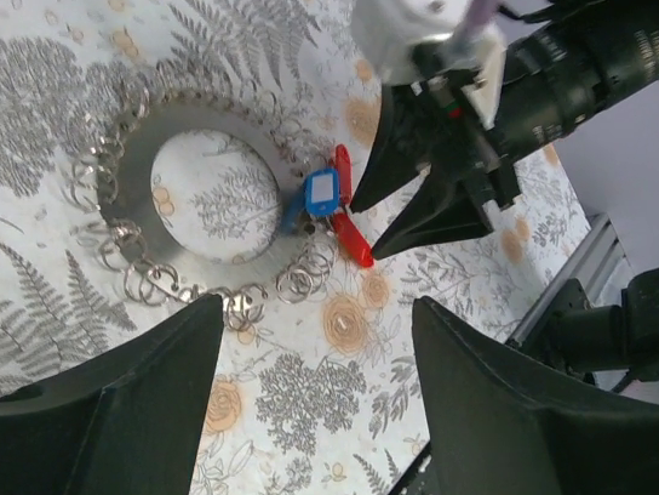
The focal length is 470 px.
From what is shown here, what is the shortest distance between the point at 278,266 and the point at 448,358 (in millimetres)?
198

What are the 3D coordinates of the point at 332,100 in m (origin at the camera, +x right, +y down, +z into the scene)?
(0.002, -0.118, 0.378)

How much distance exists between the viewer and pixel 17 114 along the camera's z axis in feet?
0.735

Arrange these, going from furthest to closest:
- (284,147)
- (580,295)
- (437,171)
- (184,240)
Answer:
1. (580,295)
2. (284,147)
3. (184,240)
4. (437,171)

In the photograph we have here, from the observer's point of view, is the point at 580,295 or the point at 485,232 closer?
the point at 485,232

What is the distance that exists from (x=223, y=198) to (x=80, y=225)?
8.4cm

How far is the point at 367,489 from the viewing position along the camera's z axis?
0.975 ft

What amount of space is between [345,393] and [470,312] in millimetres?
166

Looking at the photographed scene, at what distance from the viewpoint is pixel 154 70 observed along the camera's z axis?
0.280 m

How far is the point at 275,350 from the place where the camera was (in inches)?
11.10

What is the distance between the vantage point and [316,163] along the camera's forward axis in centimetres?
34.7

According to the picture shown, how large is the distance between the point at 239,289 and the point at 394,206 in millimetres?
167

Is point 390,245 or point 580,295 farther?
point 580,295

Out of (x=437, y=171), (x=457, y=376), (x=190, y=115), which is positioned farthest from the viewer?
(x=190, y=115)

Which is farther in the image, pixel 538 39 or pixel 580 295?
pixel 580 295

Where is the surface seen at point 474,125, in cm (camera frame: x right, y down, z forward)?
(6.9, -5.8, 22.4)

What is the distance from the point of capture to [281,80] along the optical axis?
34.7cm

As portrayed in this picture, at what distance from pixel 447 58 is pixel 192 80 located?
17.9 cm

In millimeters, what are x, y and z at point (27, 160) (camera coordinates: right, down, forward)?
(-144, -41, 221)

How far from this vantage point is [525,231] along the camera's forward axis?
1.746 feet

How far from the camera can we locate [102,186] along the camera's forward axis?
241 mm

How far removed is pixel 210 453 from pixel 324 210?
15.7 cm

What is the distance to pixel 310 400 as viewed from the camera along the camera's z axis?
28.8 centimetres
